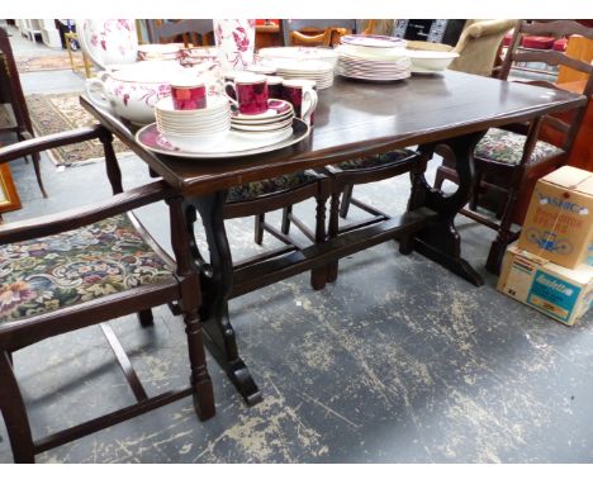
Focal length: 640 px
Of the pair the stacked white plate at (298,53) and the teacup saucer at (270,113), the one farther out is the stacked white plate.
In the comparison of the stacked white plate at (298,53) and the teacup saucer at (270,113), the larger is the stacked white plate.
